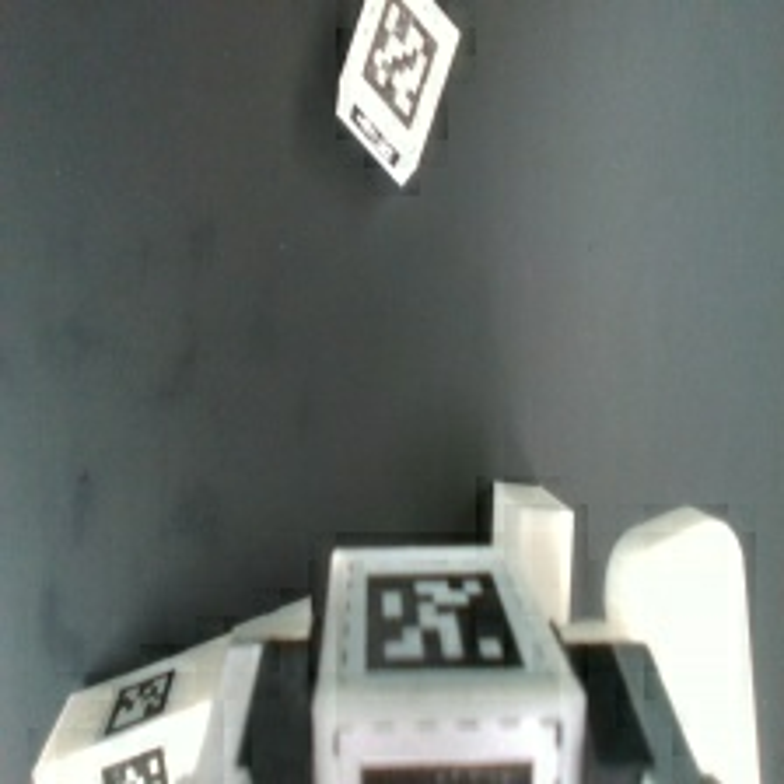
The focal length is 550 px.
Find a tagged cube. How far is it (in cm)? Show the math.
Location: (400, 54)
Opposite edges: (343, 68), (436, 99)
Size in the image = sqrt((436 - 343)^2 + (99 - 68)^2) = 98 px
True size ≈ 3.2 cm
Depth = focal length * true size / size in the image = 550 * 3.2 / 98 = 18.0 cm
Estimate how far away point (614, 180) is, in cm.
23.2
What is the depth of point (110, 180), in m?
0.203
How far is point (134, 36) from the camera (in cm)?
20.3
